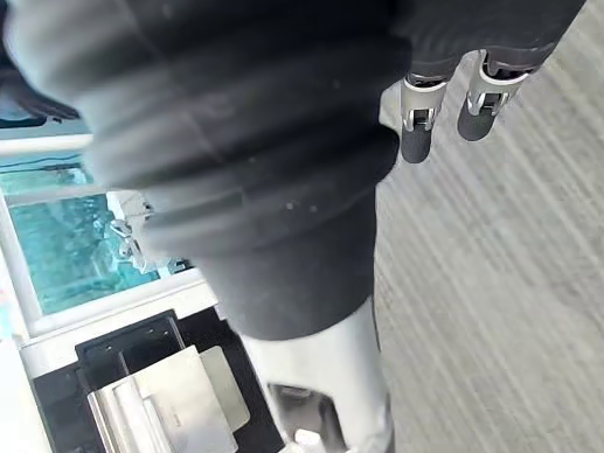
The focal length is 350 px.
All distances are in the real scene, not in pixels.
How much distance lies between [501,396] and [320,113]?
2.493 ft

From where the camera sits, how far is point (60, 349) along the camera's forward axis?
111.7cm

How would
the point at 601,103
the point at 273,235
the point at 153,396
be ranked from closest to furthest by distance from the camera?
1. the point at 273,235
2. the point at 601,103
3. the point at 153,396

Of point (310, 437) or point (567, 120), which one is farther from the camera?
point (567, 120)

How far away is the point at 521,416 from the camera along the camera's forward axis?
0.613 m

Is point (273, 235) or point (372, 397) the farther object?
point (372, 397)

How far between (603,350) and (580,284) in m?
0.102

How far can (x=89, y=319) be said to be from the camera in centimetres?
119.3

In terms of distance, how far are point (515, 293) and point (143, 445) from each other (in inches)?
36.87

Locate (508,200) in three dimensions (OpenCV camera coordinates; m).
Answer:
(0.332, -0.042, 0.560)

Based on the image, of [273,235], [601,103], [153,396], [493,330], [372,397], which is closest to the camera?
[273,235]

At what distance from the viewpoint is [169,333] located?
3.715 feet

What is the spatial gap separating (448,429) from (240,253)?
0.861 meters

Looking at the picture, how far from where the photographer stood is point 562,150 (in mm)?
497

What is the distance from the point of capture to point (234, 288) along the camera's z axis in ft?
0.230

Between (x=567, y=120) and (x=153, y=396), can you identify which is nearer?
(x=567, y=120)

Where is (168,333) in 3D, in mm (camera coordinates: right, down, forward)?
(-427, 344, 1132)

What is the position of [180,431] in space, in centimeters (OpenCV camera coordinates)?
(-32.9, 55.6, 94.9)

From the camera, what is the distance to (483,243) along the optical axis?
23.75 inches

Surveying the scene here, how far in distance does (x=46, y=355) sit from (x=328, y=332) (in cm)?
134.9

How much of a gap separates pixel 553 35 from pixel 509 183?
0.499 meters

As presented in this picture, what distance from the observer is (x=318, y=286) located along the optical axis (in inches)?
2.72

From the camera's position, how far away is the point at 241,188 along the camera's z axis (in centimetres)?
5.7
